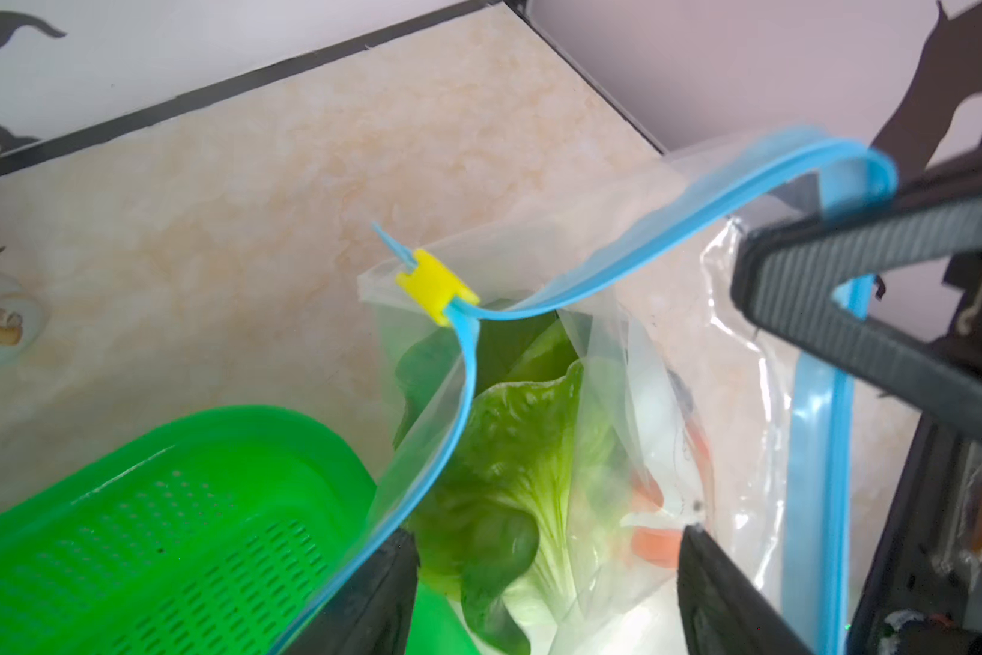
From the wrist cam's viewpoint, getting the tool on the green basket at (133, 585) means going down.
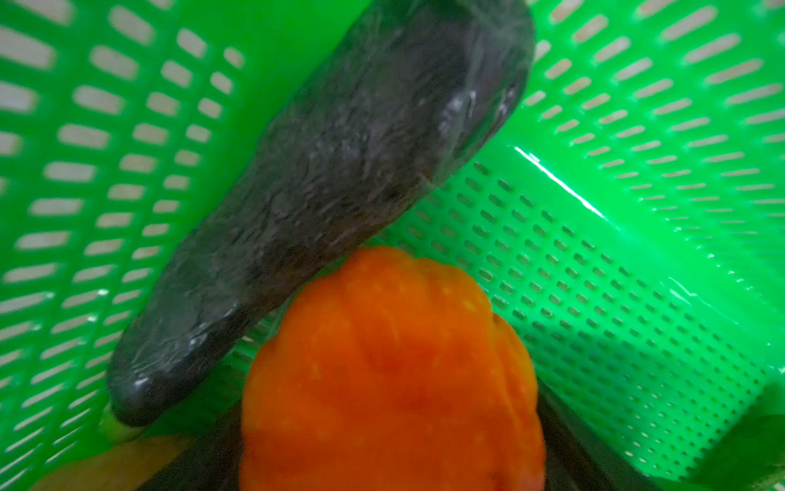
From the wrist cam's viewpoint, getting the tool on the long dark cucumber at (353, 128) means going up.
